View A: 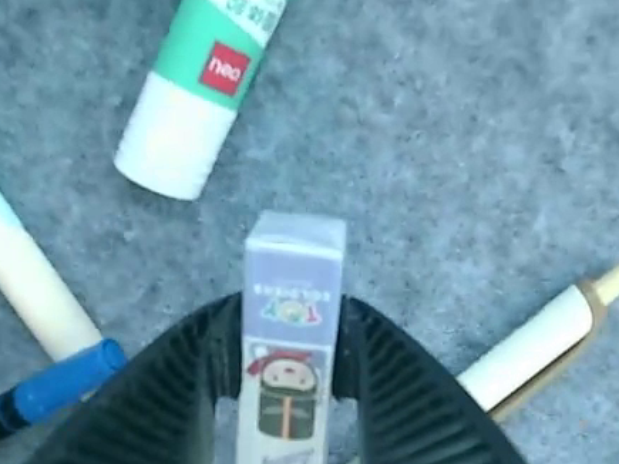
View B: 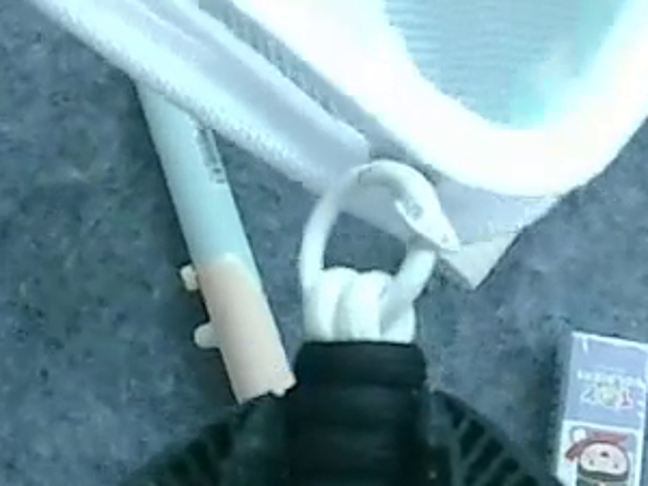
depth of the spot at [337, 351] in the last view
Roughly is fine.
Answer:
Estimated at 4 inches.
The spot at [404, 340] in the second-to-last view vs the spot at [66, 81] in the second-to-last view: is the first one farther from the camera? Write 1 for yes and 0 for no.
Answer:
0
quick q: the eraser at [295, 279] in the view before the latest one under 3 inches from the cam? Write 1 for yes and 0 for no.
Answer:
0
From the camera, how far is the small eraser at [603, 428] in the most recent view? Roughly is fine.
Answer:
Around 7 inches.
